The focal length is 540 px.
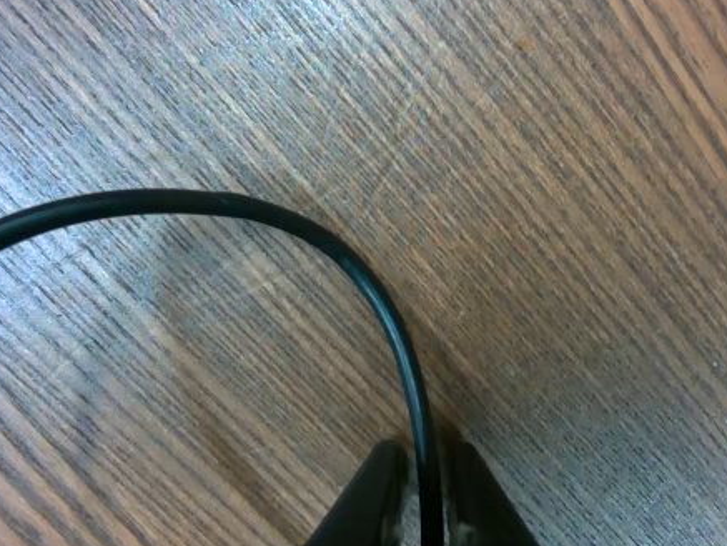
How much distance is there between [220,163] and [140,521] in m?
0.07

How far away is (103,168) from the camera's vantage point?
95mm

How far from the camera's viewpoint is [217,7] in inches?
3.51

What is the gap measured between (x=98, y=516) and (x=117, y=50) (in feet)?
0.27

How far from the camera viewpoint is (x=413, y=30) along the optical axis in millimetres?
87

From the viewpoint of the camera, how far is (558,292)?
9.0 centimetres

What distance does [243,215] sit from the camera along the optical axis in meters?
0.09

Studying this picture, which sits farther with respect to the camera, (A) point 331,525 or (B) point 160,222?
(B) point 160,222

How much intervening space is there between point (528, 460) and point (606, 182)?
0.05m

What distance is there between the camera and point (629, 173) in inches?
3.40

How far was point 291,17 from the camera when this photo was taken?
88 mm

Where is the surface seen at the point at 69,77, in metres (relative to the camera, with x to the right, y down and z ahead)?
(-0.047, -0.031, 0.093)

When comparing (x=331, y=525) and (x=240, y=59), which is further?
(x=240, y=59)

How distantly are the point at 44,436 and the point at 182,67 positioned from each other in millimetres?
70

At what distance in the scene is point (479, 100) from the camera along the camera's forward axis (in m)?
0.09

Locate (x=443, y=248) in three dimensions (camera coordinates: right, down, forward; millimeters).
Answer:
(14, -4, 91)

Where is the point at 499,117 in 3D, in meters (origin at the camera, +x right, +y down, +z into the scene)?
(0.023, -0.026, 0.087)

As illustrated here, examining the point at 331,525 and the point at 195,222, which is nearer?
the point at 331,525

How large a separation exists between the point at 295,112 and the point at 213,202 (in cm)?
2.0

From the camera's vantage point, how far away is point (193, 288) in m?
0.10

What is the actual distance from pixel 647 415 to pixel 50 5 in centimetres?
12.2
